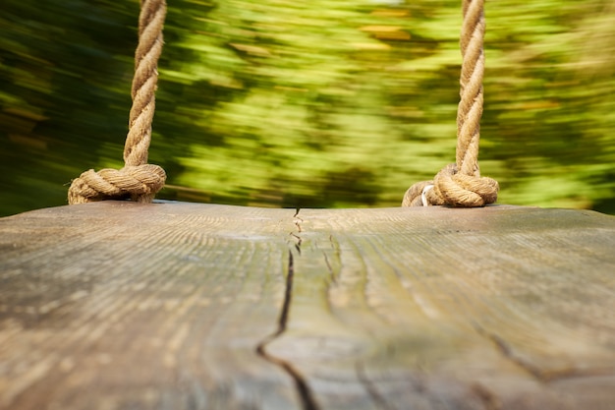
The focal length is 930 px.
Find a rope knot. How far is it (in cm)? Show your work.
Location: (118, 184)
Endpoints: (69, 190), (165, 178)
Apparent size = √((165 − 69)² + (190 − 178)²) = 97 px
Actual size ≈ 8.5 cm
Depth = focal length × actual size ÷ apparent size = 930 × 8.5 ÷ 97 = 81.5 cm
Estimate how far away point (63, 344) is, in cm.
37.6
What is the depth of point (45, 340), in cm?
37.9
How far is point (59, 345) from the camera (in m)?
0.375
